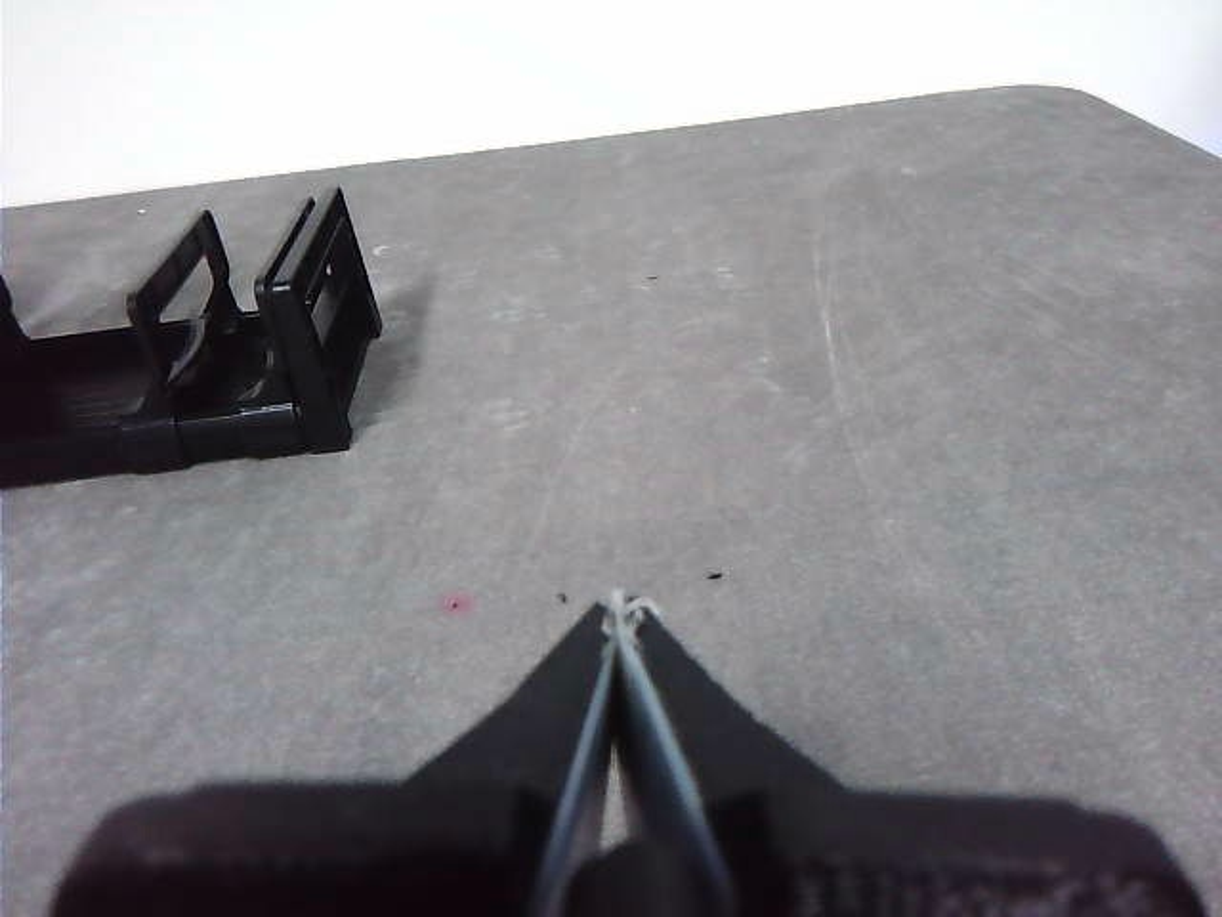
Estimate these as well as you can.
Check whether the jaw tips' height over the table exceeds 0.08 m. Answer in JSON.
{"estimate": true}
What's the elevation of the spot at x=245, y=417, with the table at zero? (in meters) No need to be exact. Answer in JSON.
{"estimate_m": 0.02}
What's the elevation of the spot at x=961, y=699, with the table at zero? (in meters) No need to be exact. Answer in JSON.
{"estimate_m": 0.00}
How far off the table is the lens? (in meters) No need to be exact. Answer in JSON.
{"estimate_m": 0.21}
